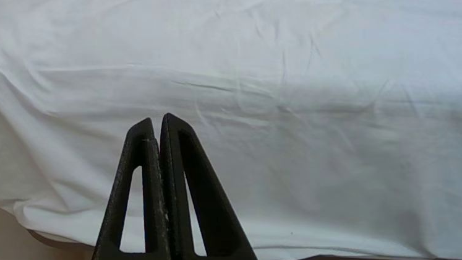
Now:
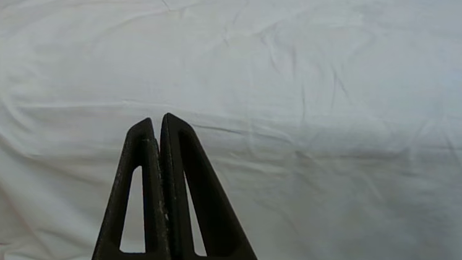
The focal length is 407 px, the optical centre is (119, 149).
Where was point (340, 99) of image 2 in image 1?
[315, 62]
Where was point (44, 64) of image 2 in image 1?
[60, 34]
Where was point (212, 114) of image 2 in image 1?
[205, 74]
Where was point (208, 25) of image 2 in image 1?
[203, 2]
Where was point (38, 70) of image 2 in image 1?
[55, 40]
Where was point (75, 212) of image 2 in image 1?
[87, 165]
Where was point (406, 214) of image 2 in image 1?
[374, 163]
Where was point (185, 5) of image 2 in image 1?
out of view
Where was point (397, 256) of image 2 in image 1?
[370, 203]
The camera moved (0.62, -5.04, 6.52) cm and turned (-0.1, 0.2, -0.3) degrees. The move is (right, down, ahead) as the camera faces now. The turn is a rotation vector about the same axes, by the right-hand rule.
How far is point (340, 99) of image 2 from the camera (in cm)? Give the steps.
Same point in image 1: (315, 62)
Lens distortion: small
Corrected for the turn = (315, 62) rotated by (0.1, -0.2, 0.3) degrees = (314, 62)
Parallax in y = 62 - 99 = -37 px
Pixels from centre = 62 - 149 = -87 px
Depth = (focal length × move down - pixels from centre × move ahead) / parallax = (407 × (-5.04) - (-87) × 6.52) / (-37) = (-2051.28 - (-567.24)) / (-37) = -1484.04 / (-37) = 40.1 cm
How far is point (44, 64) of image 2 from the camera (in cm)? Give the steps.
Same point in image 1: (60, 34)
Lens distortion: small
Corrected for the turn = (60, 34) rotated by (0.1, -0.2, 0.3) degrees = (59, 33)
Parallax in y = 33 - 64 = -31 px
Pixels from centre = 33 - 149 = -116 px
Depth = (focal length × move down - pixels from centre × move ahead) / parallax = (407 × (-5.04) - (-116) × 6.52) / (-31) = (-2051.28 - (-756.32)) / (-31) = -1294.96 / (-31) = 41.8 cm
